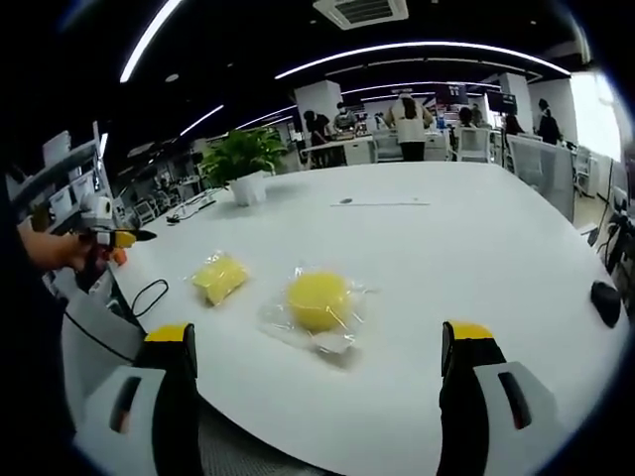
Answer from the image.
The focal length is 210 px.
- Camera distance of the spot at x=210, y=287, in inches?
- About 13.1 in.
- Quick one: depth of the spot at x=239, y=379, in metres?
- About 0.196 m.
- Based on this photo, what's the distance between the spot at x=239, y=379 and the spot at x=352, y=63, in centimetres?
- About 569.9 cm.
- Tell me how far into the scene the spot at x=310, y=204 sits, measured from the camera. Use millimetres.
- About 680 mm.
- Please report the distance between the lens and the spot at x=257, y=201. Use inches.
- About 34.0 in.
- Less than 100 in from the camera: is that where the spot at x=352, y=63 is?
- No.
